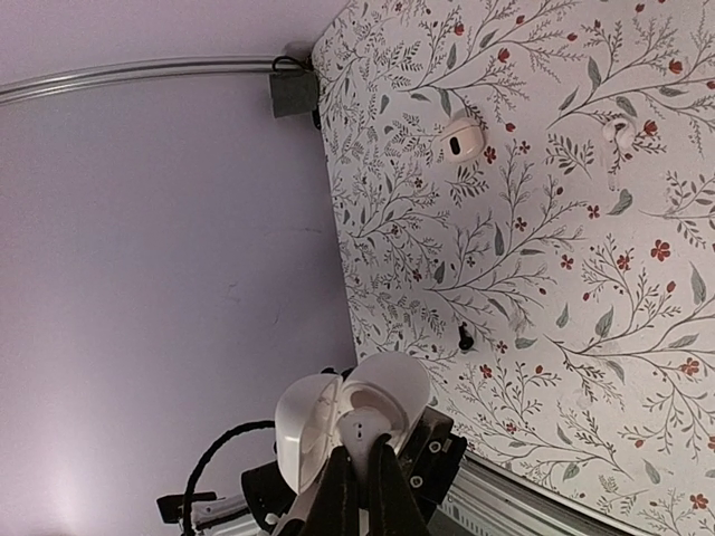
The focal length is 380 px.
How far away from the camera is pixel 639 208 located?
24.0cm

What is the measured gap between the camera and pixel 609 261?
0.272 meters

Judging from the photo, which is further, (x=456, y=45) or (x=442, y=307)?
(x=442, y=307)

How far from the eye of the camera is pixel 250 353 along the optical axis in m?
0.720

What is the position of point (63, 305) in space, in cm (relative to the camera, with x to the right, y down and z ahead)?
(-53.3, 7.2, 54.1)

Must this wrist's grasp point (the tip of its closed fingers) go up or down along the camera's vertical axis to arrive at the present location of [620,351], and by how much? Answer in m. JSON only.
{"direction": "down", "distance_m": 0.022}

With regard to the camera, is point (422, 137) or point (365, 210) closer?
point (422, 137)

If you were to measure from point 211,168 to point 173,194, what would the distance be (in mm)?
90

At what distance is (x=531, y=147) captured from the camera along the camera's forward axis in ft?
1.055

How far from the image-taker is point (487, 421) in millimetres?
436

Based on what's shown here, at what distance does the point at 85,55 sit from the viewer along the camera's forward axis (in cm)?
47.7

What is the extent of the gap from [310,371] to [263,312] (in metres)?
0.164

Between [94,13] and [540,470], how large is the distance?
0.857 meters

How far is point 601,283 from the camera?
0.282 metres

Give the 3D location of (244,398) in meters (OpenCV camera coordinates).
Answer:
(-0.230, 0.266, 0.711)

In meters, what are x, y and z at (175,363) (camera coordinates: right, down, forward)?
(-0.345, 0.185, 0.647)

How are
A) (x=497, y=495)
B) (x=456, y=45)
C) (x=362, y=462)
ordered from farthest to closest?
1. (x=497, y=495)
2. (x=456, y=45)
3. (x=362, y=462)

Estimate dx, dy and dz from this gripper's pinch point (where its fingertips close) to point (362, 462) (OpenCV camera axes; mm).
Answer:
(0, -3, -7)

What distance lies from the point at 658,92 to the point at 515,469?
1.408 feet

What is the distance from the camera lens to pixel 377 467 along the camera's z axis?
8.0 centimetres

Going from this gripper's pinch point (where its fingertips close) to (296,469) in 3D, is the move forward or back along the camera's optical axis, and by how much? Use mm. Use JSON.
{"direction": "forward", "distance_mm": 18}

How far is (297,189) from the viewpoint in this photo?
0.764m

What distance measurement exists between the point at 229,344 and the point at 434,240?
1.474 ft

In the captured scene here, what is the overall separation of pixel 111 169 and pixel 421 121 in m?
0.549

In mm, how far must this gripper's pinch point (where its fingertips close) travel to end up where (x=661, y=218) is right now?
277

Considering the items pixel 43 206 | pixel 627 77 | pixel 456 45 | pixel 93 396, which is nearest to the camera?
pixel 627 77
